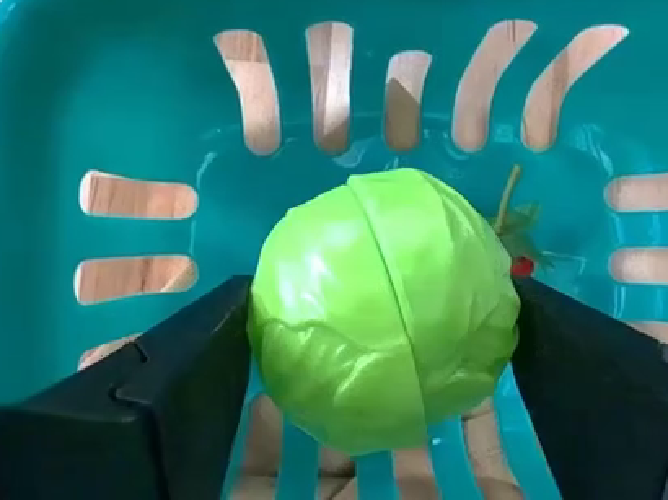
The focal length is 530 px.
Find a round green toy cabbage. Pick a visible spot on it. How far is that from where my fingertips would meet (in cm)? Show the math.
Where the fingertips would meet: at (389, 303), depth ≈ 11.0 cm
Round green toy cabbage: at (386, 298), depth ≈ 8.6 cm
Forward = object depth − fingertip depth = 8.6 − 11.0 = -2.4 cm
Right of the fingertips ≈ -0.3 cm
Down from the fingertips ≈ -0.5 cm
Straight-line distance = √(forward² + right² + down²) = √((-2.4)² + (-0.3)² + (-0.5)²) = 2.5 cm
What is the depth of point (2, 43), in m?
0.113
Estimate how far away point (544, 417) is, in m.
0.088
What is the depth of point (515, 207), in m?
0.197
